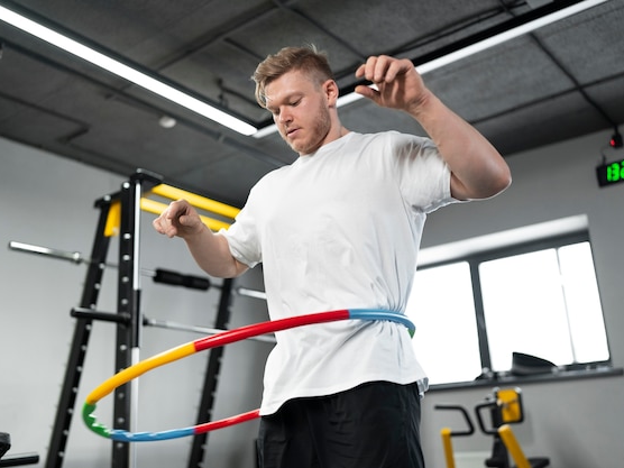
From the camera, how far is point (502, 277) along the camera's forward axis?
5545 millimetres

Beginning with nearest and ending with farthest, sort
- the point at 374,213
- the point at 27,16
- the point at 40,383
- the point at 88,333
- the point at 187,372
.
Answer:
the point at 374,213 < the point at 27,16 < the point at 88,333 < the point at 40,383 < the point at 187,372

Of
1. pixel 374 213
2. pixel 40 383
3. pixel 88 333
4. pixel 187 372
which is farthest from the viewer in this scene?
pixel 187 372

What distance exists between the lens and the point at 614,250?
4695 mm

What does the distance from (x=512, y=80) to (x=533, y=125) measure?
0.74 meters

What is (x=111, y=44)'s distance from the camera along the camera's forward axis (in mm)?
3870

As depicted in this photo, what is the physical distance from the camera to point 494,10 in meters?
3.70

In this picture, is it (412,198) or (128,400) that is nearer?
(412,198)

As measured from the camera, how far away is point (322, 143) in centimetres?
159

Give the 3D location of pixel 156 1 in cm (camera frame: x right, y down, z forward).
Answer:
(-85, -127, 349)

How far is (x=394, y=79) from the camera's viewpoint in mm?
1212

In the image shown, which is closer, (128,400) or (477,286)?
(128,400)

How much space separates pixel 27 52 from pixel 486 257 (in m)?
3.96

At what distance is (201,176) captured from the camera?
18.8 feet

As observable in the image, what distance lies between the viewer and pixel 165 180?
5.76 metres

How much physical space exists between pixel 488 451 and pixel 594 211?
1995 mm

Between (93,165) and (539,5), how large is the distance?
366 centimetres

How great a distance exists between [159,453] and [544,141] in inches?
158

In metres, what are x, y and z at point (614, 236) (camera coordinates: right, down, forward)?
(2.20, 0.02, 4.72)

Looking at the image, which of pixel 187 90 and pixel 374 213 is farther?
pixel 187 90

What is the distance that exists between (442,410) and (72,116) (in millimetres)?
3701

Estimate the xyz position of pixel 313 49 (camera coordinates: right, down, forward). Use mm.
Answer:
(4, -475, 1657)

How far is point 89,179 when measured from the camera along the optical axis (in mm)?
5297
